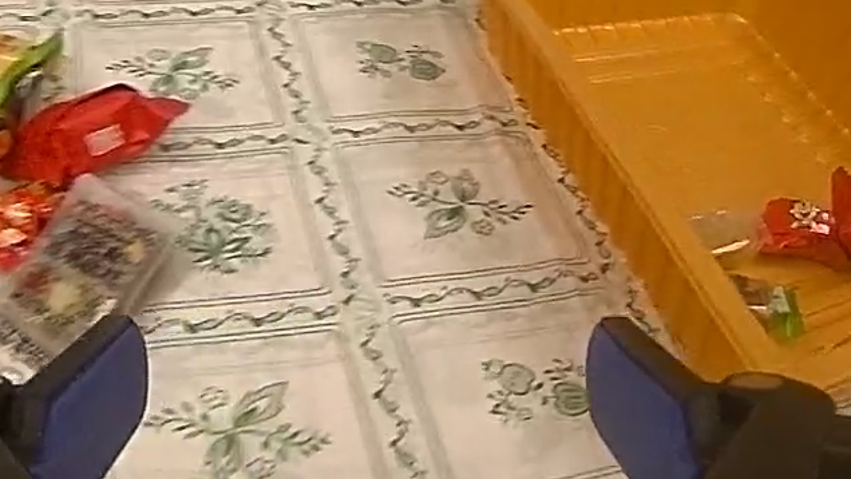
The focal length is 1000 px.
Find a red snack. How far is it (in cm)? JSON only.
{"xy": [79, 135], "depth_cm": 34.1}
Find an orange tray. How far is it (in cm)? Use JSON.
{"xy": [697, 46], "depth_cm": 48.2}
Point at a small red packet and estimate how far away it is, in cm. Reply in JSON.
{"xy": [794, 226], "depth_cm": 36.7}
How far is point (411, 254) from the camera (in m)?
0.353
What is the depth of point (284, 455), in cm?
28.4
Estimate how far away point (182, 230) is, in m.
0.326
